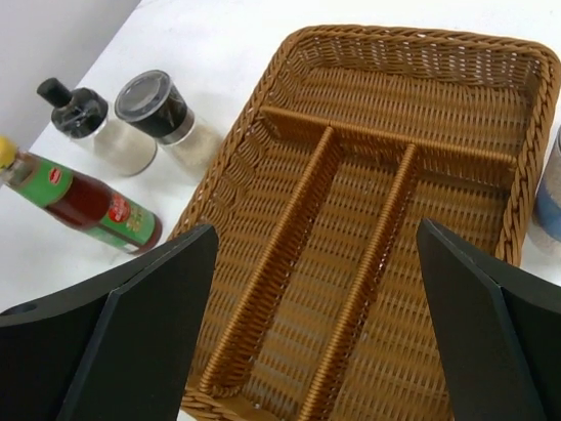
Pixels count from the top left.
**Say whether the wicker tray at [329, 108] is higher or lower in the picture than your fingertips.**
Higher

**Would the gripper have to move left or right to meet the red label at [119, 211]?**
Left

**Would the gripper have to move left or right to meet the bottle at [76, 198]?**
Left

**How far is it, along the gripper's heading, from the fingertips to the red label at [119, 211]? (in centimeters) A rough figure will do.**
16 cm

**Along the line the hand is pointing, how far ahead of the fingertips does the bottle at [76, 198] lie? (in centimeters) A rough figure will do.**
15 cm

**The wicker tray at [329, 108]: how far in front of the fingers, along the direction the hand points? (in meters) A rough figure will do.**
0.28 m

